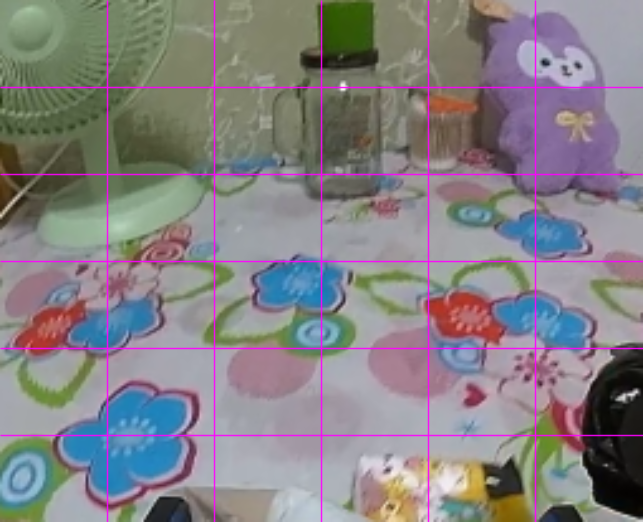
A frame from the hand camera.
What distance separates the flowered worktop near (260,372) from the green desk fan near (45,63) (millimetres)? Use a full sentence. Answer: Measured point to point, the flowered worktop near (260,372) and the green desk fan near (45,63) are 286 mm apart.
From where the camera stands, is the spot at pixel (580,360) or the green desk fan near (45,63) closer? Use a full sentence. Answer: Weighing the spot at pixel (580,360) against the green desk fan near (45,63) for camera distance, the nearer is the spot at pixel (580,360).
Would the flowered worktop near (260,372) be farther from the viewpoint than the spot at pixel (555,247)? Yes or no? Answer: No
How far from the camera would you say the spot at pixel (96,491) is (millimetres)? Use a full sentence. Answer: The estimated depth of the spot at pixel (96,491) from the camera is 276 mm.
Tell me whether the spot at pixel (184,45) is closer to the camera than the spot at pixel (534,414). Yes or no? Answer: No
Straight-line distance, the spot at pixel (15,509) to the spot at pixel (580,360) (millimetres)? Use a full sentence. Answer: Going straight from the spot at pixel (15,509) to the spot at pixel (580,360) covers 341 mm.
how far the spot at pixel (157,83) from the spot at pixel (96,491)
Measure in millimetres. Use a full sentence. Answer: The straight-line distance between the spot at pixel (157,83) and the spot at pixel (96,491) is 492 mm.
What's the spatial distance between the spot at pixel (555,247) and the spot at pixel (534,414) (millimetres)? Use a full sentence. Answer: In the real scene, the spot at pixel (555,247) and the spot at pixel (534,414) are separated by 211 mm, point to point.
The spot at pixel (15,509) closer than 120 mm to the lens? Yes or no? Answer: No
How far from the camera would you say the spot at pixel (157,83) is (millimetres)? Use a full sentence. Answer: The z-distance from the camera to the spot at pixel (157,83) is 644 mm.
